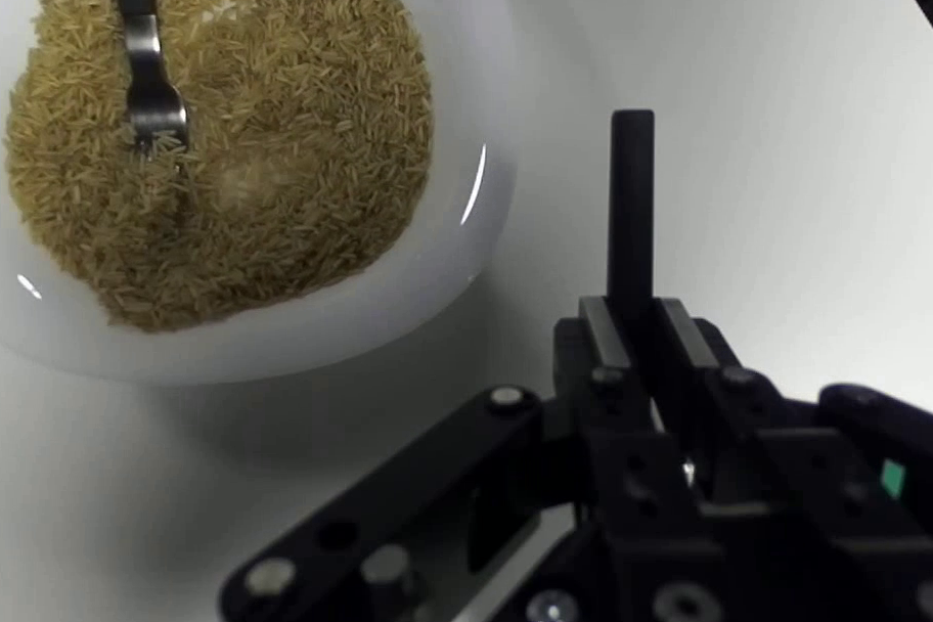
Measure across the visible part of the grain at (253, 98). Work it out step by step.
True size ≈ 15.7 cm
Endpoints: (7, 169), (421, 51)
Size in pixels = √((421 - 7)² + (169 - 51)²) = 430 px
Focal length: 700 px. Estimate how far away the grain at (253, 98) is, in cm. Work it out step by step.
Depth = focal length × true size / size in pixels = 700 × 15.7 / 430 = 25.6 cm
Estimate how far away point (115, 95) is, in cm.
27.2
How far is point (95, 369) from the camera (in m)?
0.231
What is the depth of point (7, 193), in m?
0.251
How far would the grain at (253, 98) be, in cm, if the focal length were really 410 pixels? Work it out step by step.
Depth = focal length × true size / size in pixels = 410 × 15.7 / 430 = 15.0 cm
